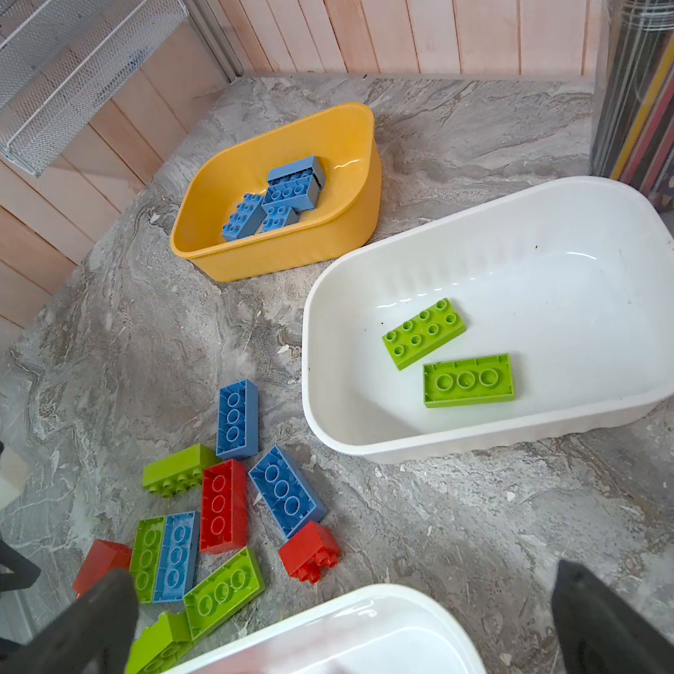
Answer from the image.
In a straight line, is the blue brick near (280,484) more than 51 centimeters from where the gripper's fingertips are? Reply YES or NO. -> NO.
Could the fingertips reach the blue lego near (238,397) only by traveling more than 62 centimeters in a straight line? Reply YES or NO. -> NO.
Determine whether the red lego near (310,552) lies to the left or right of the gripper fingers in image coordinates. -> Left.
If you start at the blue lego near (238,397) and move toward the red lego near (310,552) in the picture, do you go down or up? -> Down.
